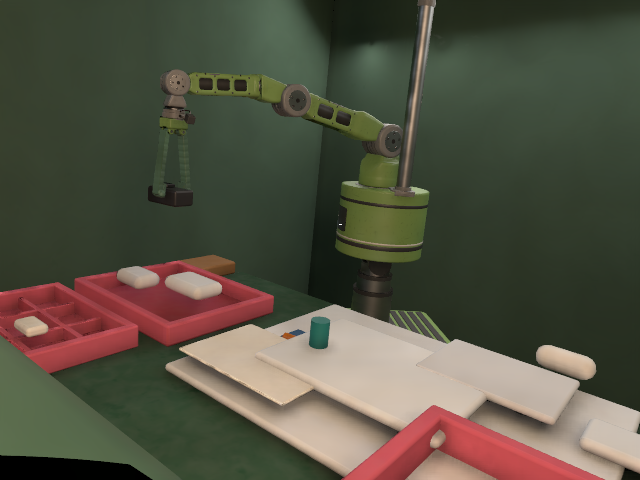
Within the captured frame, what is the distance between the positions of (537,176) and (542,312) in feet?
2.441

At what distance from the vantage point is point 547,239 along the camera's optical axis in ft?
8.858

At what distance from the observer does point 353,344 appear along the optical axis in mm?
1282

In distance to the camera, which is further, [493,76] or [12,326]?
[493,76]

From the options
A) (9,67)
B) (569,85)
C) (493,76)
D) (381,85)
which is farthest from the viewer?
(381,85)

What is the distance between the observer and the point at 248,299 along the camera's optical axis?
164.2cm

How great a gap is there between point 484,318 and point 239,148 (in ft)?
5.797

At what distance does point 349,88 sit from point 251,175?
91.8 cm

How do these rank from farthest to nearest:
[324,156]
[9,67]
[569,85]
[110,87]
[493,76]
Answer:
1. [324,156]
2. [493,76]
3. [569,85]
4. [110,87]
5. [9,67]

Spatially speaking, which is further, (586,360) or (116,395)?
(586,360)

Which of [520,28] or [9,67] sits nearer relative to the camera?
[9,67]

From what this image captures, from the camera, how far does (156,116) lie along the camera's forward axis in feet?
8.249

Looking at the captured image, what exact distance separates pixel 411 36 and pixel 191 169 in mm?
1552

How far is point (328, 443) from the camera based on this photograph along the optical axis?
936mm

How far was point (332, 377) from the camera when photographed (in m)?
1.101

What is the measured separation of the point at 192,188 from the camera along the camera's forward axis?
9.113 ft

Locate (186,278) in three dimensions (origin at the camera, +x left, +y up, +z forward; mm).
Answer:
(409, -118, 1540)

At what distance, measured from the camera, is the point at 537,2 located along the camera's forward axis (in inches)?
102.34

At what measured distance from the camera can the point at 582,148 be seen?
254.6 centimetres

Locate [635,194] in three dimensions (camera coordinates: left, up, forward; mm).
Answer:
(-1525, 220, 2427)

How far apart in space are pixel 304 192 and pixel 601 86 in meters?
1.886

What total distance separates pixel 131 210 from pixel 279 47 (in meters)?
1.361

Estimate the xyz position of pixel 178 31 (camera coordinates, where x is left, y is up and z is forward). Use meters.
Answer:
(0.708, 1.043, 2.513)
